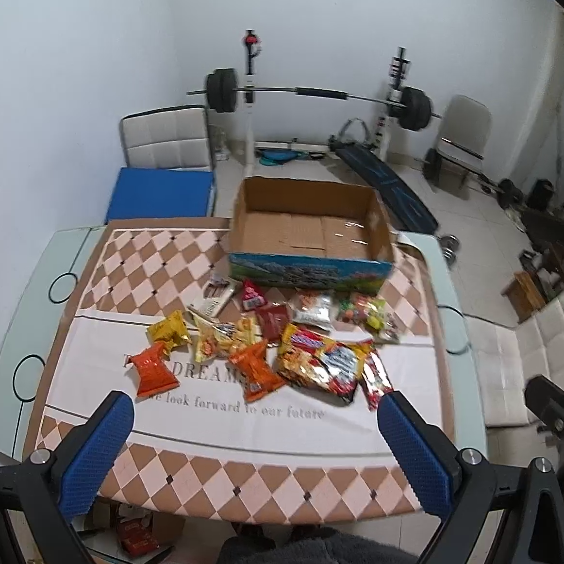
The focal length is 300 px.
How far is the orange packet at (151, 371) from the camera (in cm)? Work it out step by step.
Actual size: about 9.0 cm
Opposite edges: (144, 349), (160, 394)
Apparent size = sqrt((160 - 144)^2 + (394 - 349)^2) = 48 px
Distance = focal length * actual size / apparent size = 300 * 9.0 / 48 = 56.2 cm
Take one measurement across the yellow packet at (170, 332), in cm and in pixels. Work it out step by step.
Actual size: about 8.3 cm
Opposite edges: (151, 344), (186, 324)
Apparent size = sqrt((186 - 151)^2 + (344 - 324)^2) = 40 px
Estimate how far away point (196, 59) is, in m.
1.564
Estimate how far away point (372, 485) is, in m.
0.434
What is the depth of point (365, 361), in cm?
55.1
